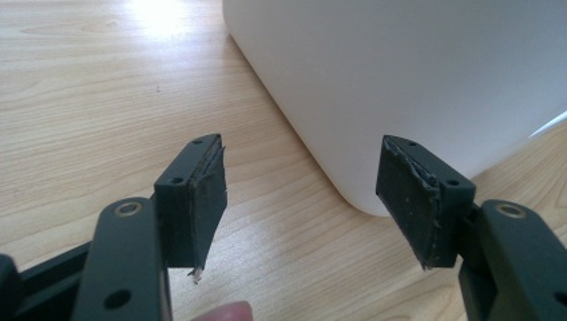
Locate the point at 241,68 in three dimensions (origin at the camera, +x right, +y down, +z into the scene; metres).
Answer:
(-0.037, -0.080, 0.252)

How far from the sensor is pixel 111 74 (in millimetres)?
216

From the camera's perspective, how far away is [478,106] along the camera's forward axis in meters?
0.133

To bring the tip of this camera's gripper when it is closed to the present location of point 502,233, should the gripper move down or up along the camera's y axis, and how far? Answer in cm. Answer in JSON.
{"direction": "down", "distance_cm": 2.1}

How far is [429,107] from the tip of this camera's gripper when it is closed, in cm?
7.9

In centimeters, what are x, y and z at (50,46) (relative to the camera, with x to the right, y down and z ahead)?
(-17.8, -8.7, 21.9)

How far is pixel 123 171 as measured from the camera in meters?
0.175

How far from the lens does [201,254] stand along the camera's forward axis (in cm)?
8.3

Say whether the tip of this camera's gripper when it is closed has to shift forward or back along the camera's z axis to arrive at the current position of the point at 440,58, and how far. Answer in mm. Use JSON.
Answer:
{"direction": "forward", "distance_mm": 23}

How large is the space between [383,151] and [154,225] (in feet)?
0.282

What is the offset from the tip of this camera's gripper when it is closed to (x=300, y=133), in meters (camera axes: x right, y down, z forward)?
(0.007, -0.015, 0.103)

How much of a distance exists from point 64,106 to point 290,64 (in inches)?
6.06

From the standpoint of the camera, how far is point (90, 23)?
0.243 m

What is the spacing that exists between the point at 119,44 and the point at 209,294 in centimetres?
20.9

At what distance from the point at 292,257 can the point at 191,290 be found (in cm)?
5.7

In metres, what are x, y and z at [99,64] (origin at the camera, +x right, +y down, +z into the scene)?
(-0.140, -0.073, 0.219)

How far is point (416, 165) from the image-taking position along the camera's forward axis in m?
0.089

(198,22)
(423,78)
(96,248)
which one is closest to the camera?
(96,248)

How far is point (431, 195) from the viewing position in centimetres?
8.0

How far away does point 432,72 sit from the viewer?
135 mm

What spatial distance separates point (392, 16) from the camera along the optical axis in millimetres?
138

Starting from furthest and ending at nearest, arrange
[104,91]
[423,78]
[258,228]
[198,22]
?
[198,22], [104,91], [258,228], [423,78]

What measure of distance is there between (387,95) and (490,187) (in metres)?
0.151

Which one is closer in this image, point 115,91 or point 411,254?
point 411,254

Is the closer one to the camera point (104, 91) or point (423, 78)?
point (423, 78)

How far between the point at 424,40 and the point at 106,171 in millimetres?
186

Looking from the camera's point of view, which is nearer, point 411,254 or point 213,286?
point 213,286
